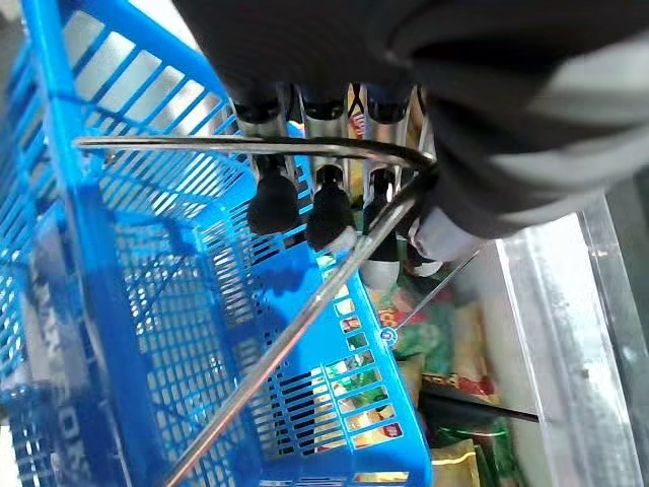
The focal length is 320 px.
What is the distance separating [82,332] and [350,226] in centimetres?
15.3

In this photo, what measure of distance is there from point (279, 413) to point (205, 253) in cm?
22.2

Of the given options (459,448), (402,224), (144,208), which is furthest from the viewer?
(459,448)

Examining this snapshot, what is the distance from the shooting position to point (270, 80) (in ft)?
0.257

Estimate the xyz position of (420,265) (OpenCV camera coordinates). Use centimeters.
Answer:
(3.7, 0.1, 13.2)

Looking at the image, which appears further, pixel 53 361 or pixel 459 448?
pixel 459 448

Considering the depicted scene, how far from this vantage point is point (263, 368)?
0.136m

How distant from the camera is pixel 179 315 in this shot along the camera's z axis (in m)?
0.357

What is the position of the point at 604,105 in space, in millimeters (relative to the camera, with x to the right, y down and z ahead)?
(39, -22, 45)

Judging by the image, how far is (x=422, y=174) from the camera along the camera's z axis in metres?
0.094

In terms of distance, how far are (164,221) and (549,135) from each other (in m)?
0.407

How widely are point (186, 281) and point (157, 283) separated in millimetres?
37

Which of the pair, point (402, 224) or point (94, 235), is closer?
point (402, 224)

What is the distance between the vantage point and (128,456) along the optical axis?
136mm

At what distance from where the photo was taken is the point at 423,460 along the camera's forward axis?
0.302 meters

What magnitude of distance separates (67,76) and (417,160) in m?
0.187

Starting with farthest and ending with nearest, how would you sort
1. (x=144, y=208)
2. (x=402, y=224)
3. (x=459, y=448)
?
1. (x=459, y=448)
2. (x=144, y=208)
3. (x=402, y=224)

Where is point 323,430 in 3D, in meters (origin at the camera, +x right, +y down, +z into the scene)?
(-0.010, 0.192, 0.363)

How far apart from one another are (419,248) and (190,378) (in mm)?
320

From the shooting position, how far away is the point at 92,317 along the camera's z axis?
14.2 cm

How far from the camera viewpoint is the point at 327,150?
0.354 ft

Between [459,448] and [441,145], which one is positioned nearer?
[441,145]

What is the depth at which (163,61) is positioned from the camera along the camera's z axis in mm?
239
